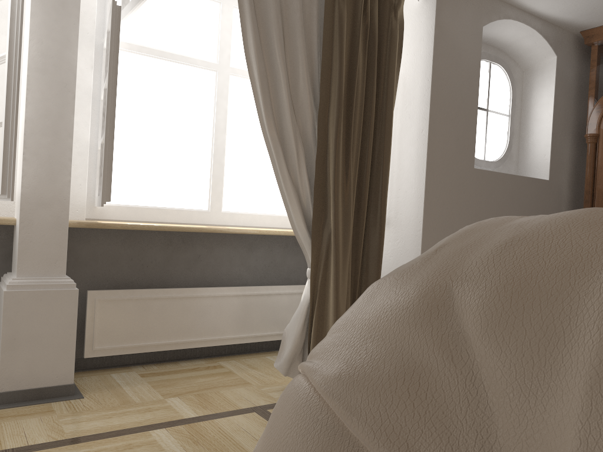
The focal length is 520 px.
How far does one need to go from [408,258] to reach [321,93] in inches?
41.9

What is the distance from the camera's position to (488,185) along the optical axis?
3.23 m

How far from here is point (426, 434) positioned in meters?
0.35

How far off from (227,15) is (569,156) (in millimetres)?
2565

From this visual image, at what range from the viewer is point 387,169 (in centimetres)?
284

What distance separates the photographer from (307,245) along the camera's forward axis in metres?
2.72

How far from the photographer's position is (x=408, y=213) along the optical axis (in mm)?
3022

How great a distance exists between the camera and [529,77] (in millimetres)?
3755

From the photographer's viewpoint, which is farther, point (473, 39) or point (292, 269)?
point (292, 269)

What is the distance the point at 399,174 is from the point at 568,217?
105 inches

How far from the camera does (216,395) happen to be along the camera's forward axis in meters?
2.53

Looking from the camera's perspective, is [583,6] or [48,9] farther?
[583,6]

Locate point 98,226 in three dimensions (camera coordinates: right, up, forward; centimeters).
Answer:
(-101, 0, 258)

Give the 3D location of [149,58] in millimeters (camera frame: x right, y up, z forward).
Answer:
(-895, 988, 3081)

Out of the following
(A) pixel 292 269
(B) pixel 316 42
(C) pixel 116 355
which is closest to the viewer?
(B) pixel 316 42

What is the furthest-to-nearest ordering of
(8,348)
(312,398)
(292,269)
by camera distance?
1. (292,269)
2. (8,348)
3. (312,398)

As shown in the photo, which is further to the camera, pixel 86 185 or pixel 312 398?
pixel 86 185

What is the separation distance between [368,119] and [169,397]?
1.73 metres

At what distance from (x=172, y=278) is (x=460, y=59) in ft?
6.94

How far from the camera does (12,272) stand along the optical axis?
2.44 metres

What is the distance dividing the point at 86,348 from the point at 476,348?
2707 mm

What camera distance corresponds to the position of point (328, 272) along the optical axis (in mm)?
2668

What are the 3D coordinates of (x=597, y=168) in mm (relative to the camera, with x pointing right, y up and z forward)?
(2014, 394, 3547)
